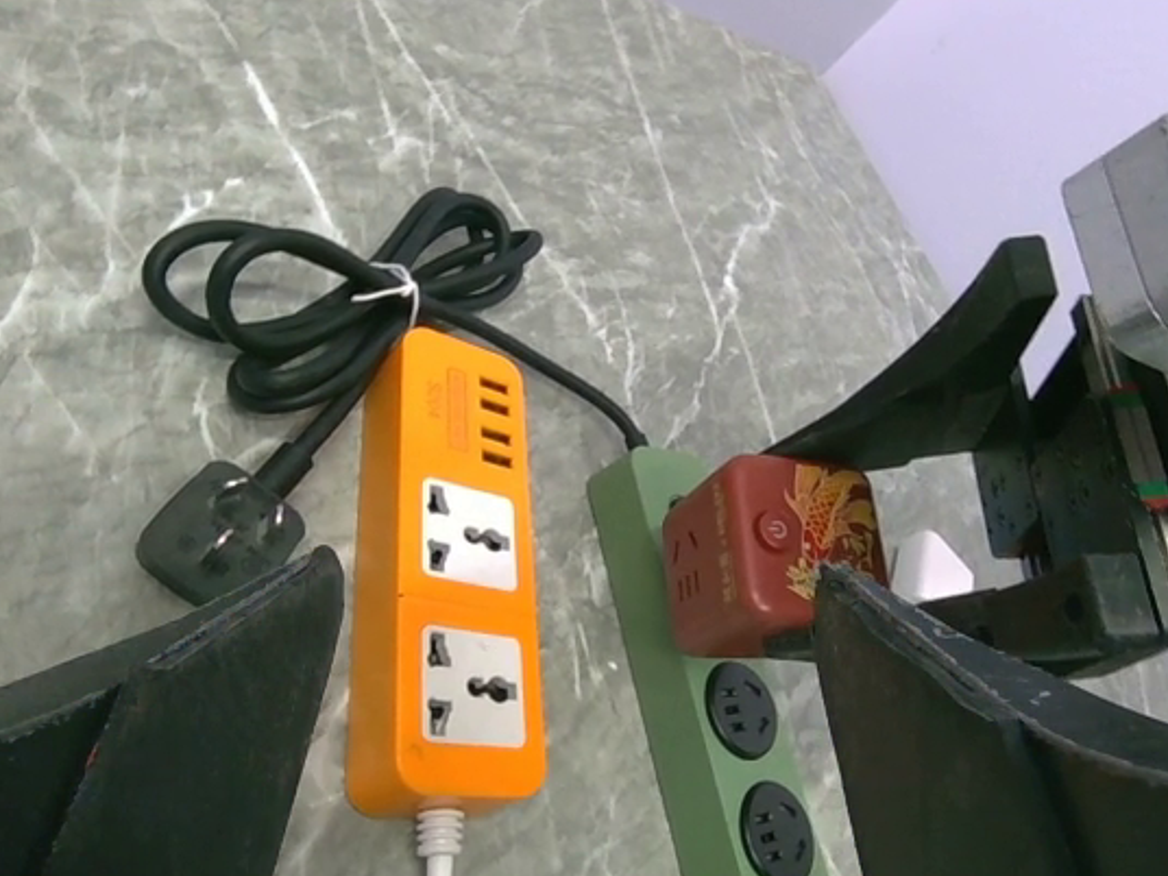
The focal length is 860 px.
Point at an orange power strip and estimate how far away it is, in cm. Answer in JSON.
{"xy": [447, 685], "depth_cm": 24.5}
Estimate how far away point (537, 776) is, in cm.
25.0
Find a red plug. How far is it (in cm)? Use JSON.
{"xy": [748, 539], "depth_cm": 26.7}
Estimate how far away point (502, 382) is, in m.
0.316
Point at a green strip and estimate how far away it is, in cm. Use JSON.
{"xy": [704, 783], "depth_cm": 30.2}
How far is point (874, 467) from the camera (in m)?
0.299
